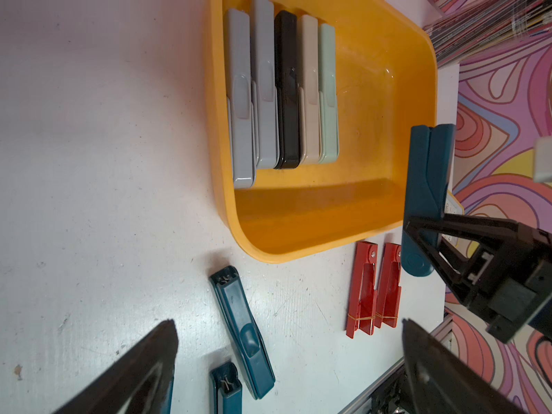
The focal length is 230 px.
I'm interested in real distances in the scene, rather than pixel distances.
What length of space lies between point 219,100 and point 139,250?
5.34 inches

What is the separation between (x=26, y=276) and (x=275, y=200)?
0.208 m

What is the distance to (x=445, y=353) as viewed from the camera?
0.234ft

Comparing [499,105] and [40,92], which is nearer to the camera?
[40,92]

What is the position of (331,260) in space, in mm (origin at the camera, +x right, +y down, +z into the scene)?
(83, 74, 341)

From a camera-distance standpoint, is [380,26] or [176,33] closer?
[176,33]

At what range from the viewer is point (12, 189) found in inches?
6.23

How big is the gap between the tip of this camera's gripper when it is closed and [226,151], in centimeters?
11.6

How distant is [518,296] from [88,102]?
0.337 meters

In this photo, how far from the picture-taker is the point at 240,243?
0.574ft

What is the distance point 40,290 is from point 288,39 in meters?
0.280

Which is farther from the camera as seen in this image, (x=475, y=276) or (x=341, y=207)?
(x=341, y=207)

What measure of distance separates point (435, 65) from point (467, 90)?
394 mm

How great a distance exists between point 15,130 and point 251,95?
0.536 ft

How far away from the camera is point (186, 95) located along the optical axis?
210mm

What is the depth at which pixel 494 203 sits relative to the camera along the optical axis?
56.2 centimetres

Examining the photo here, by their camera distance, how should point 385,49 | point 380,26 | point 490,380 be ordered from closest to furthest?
point 380,26, point 385,49, point 490,380

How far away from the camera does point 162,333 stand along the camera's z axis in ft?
0.292

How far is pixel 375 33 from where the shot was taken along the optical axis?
0.950 ft

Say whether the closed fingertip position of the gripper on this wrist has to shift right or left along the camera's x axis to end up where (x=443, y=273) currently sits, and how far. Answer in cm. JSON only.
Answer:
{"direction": "right", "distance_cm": 15.5}

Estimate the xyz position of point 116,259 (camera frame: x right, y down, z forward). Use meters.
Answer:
(-0.129, 0.040, 0.193)

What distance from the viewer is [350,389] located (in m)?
0.396

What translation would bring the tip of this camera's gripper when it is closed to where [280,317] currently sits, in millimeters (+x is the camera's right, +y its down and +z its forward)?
(2, 82, 200)

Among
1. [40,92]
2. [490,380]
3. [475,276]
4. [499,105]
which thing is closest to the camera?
[40,92]

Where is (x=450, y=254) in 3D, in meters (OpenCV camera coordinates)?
(0.177, 0.045, 0.228)

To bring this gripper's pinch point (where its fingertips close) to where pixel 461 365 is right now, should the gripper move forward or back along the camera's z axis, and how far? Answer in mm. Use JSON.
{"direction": "back", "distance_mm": 29}

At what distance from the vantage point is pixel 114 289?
0.195 m
